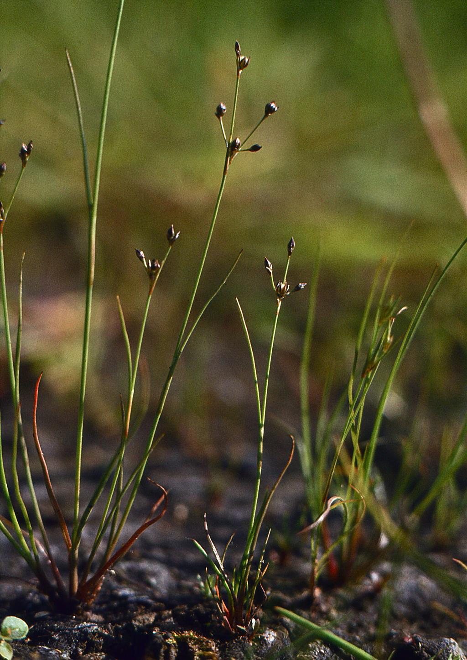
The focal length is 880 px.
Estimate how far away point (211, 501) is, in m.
0.20
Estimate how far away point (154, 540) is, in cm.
18.0
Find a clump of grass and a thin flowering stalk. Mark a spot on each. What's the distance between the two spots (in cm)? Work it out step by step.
Clump of grass: pixel (243, 580), depth ≈ 14.1 cm
Thin flowering stalk: pixel (188, 311), depth ≈ 13.4 cm
Difference across the image ≈ 4.4 cm
Depth difference = 14.1 - 13.4 = 0.7 cm
Total distance = sqrt(difference across the image^2 + depth difference^2) = sqrt(4.4^2 + 0.7^2) = 4.5 cm
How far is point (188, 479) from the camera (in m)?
0.20
